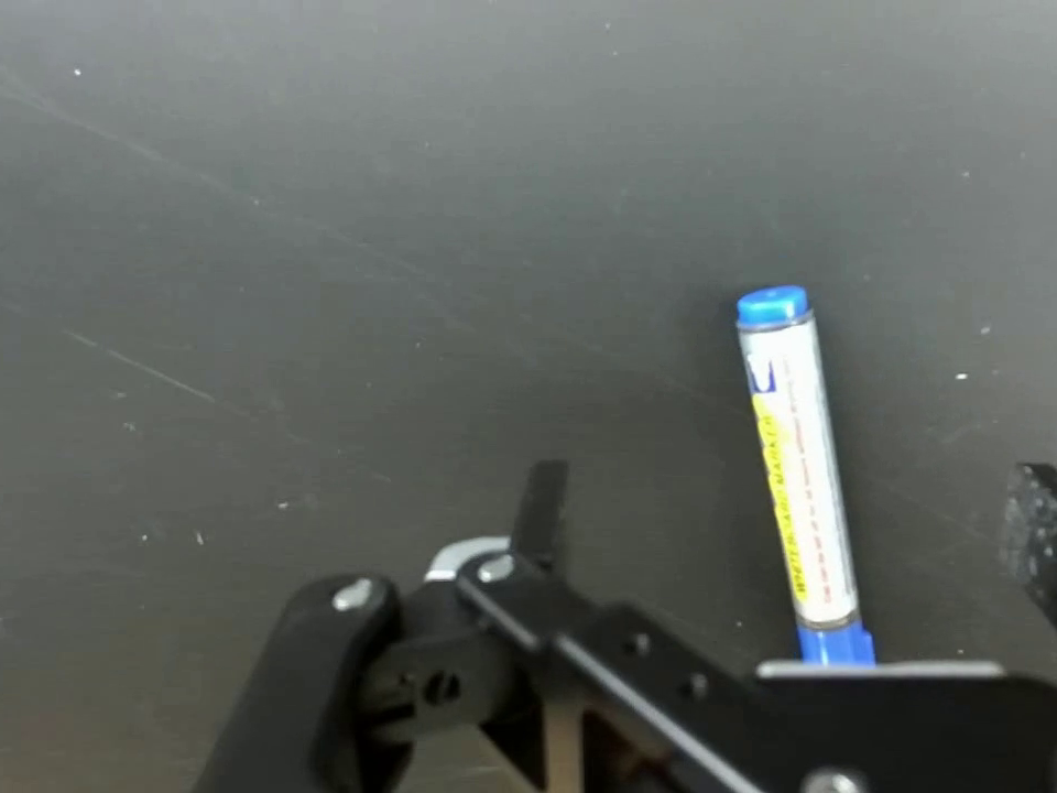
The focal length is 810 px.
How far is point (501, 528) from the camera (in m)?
0.238
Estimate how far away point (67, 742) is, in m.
0.277
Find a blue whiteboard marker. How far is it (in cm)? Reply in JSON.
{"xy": [802, 474], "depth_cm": 20.7}
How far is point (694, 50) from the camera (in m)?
0.193
